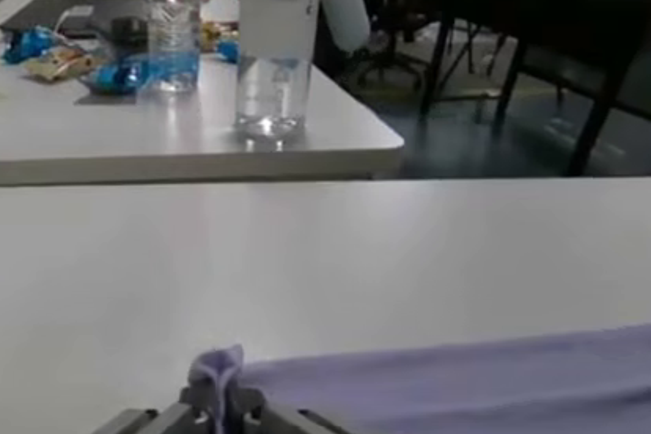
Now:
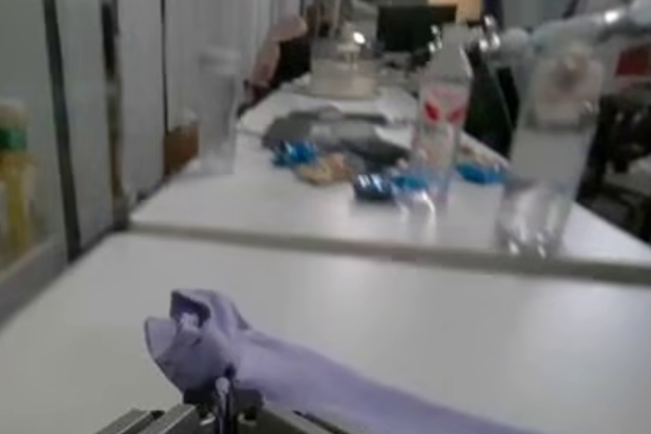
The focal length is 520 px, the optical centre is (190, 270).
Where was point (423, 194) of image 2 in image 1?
[163, 84]
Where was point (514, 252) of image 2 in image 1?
[250, 150]
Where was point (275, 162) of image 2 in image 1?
[4, 58]
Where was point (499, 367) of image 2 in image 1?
[178, 333]
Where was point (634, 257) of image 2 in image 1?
[373, 138]
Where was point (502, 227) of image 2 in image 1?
[239, 119]
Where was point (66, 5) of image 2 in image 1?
out of view
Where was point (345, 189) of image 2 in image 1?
[79, 86]
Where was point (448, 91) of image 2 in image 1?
out of view
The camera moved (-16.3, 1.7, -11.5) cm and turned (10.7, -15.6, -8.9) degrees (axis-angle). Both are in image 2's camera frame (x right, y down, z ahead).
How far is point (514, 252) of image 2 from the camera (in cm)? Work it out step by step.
In image 1: (250, 150)
Lens distortion: small
With the camera's turn undone = (250, 150) rotated by (-10.7, 15.6, 8.9) degrees = (410, 267)
Disparity in x = 410 - 514 = -104 px
Pixels from centre = 410 - 190 = 220 px
Depth = (focal length * move right - pixels from centre * move ahead) / disparity = (520 * (-16.3) - 220 * (-11.5)) / (-104) = (-8476 - (-2530)) / (-104) = -5946 / (-104) = 57.2 cm
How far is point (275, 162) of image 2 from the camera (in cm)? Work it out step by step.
In image 1: (4, 58)
Lens distortion: small
With the camera's turn undone = (4, 58) rotated by (-10.7, 15.6, 8.9) degrees = (182, 159)
Disparity in x = 182 - 275 = -93 px
Pixels from centre = 182 - 190 = -8 px
Depth = (focal length * move right - pixels from centre * move ahead) / disparity = (520 * (-16.3) - (-8) * (-11.5)) / (-93) = (-8476 - 92) / (-93) = -8568 / (-93) = 92.1 cm
